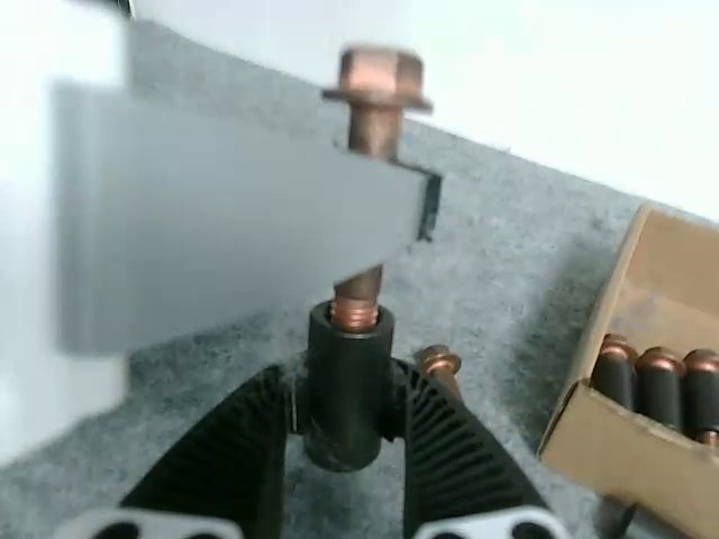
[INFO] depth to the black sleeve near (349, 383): 10.6 cm
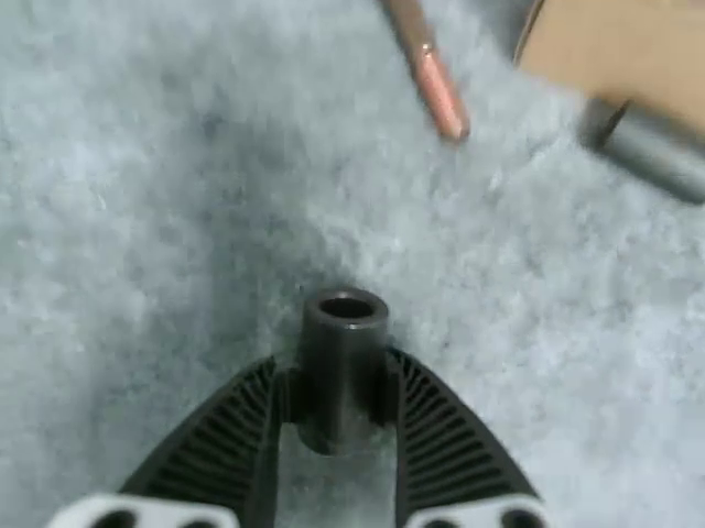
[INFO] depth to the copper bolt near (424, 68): 15.7 cm
